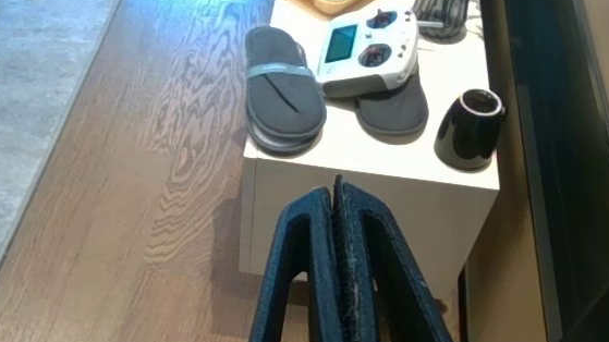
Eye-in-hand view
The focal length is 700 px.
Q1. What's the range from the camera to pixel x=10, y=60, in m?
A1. From the lens, pixel x=10, y=60 is about 1.73 metres away.

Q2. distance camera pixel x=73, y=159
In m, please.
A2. From where the picture was taken, pixel x=73, y=159 is about 1.53 metres away.

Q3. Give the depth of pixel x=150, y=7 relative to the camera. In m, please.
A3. The estimated depth of pixel x=150, y=7 from the camera is 1.94 metres.

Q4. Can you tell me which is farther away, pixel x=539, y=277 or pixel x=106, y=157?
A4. Ranking pixel x=539, y=277 and pixel x=106, y=157 by depth, the farther comes out as pixel x=106, y=157.

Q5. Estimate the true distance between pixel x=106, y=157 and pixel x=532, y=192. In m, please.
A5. Going straight from pixel x=106, y=157 to pixel x=532, y=192 covers 0.92 metres.

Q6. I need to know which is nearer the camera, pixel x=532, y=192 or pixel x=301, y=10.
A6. Comparing how far pixel x=532, y=192 and pixel x=301, y=10 are from the camera, the nearer is pixel x=532, y=192.

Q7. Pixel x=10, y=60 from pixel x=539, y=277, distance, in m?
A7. The distance separating pixel x=10, y=60 and pixel x=539, y=277 is roughly 1.37 metres.

